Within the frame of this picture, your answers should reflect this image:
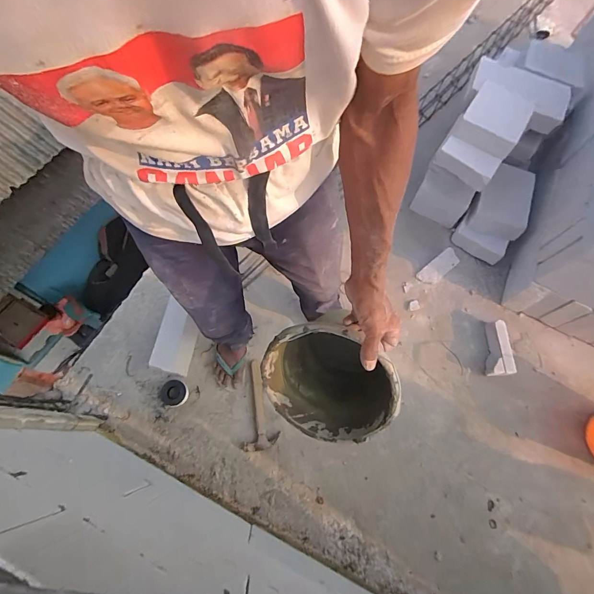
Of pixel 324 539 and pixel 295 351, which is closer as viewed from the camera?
pixel 295 351

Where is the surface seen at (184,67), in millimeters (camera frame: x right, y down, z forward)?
(-73, -148, 228)

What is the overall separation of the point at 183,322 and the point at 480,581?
1.226 meters

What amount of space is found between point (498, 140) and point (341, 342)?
937 millimetres

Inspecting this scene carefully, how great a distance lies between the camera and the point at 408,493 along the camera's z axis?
3.825 ft

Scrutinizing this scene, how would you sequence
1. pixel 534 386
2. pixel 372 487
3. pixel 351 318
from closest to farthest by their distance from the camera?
pixel 351 318 < pixel 372 487 < pixel 534 386

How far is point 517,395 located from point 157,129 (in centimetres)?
141.6

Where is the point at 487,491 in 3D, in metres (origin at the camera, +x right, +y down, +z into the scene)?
(0.623, 0.636, 1.177)

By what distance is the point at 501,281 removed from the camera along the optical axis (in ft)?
4.656

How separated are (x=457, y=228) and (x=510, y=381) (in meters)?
0.629

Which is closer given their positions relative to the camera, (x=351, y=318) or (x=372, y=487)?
(x=351, y=318)

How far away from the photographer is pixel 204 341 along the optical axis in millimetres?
1294

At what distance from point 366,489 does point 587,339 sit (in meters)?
0.990

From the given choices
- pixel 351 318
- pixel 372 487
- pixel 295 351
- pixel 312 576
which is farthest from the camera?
pixel 372 487

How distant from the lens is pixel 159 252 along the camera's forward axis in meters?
0.588

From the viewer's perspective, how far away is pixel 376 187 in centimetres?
40.4

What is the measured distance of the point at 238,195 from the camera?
0.418m

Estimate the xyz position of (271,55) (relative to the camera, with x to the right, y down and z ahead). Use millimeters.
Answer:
(-17, -155, 227)

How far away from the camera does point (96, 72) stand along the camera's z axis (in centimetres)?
21.4

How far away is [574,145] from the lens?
139.3 centimetres

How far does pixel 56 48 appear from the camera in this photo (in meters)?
0.191

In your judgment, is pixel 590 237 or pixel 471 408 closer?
pixel 590 237

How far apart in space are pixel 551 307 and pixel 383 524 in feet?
3.100
